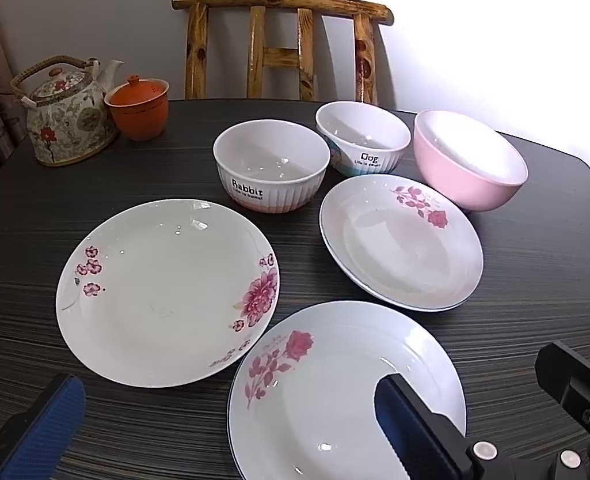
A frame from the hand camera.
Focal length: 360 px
pixel (375, 159) distance to camera ... 37 centimeters
Euclidean pixel (413, 426)–pixel (430, 75) ... 77 centimeters
pixel (267, 377) distance from pixel (375, 159) ... 25 centimeters
pixel (479, 265) depth (from camera) ... 31 centimeters
foreground pick, pixel (430, 75) vs pixel (356, 290) ... pixel (356, 290)
closest to lens, pixel (413, 426) or pixel (63, 312) ... pixel (413, 426)
measured depth of pixel (267, 377) ... 24 centimeters
